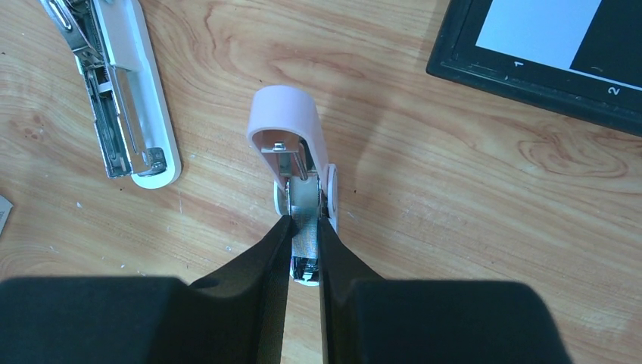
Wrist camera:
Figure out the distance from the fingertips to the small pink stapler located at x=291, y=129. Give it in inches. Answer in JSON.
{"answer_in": 2.4}

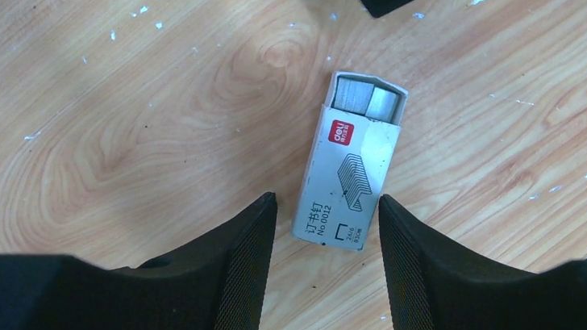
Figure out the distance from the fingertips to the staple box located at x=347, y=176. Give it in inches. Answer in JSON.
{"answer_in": 0.8}

